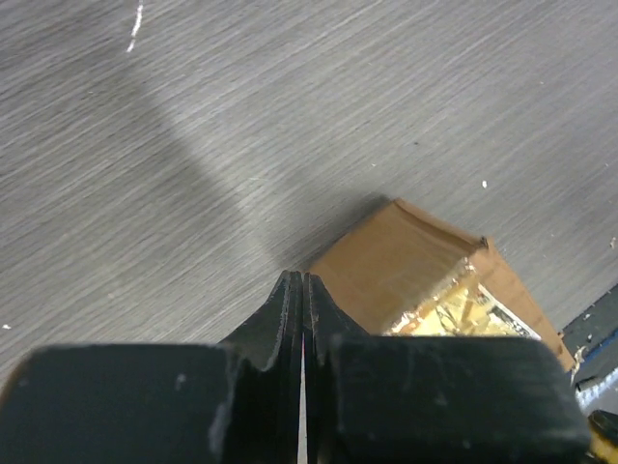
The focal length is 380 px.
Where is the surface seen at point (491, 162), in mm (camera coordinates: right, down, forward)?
(131, -51, 272)

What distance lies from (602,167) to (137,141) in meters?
0.359

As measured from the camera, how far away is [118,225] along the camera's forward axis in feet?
0.637

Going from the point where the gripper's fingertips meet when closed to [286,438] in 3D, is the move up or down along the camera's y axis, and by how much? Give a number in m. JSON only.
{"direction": "down", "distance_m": 0.018}

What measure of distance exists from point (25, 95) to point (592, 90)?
368 mm

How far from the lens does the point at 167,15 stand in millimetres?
177

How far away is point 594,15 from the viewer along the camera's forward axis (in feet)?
0.884

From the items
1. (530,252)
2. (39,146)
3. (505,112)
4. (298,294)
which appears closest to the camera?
(298,294)

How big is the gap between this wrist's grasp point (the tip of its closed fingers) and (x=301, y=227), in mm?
86

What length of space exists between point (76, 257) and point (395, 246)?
0.163 m

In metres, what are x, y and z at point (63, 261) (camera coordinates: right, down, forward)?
(-0.124, 0.014, 0.189)

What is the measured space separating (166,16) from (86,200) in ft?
0.315

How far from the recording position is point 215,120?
19.7cm

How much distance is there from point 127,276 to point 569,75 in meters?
0.330

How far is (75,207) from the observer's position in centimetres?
18.5

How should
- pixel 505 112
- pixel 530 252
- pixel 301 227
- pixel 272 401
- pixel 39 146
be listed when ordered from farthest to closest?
pixel 530 252 → pixel 505 112 → pixel 301 227 → pixel 39 146 → pixel 272 401

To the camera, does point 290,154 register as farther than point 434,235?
Yes

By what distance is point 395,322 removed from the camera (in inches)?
6.49

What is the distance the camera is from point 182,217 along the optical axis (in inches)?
8.07

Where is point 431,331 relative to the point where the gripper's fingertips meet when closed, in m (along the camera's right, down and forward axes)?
(0.057, 0.025, 0.019)

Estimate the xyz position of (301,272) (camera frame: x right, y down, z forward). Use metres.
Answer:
(-0.005, 0.024, 0.240)

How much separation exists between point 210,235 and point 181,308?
47 millimetres

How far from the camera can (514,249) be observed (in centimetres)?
30.6

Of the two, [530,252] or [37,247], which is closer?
[37,247]

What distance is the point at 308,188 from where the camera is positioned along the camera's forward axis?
22.7 centimetres

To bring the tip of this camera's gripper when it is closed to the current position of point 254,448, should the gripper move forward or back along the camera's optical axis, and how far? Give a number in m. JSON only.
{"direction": "back", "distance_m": 0.102}

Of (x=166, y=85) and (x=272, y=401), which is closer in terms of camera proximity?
(x=272, y=401)
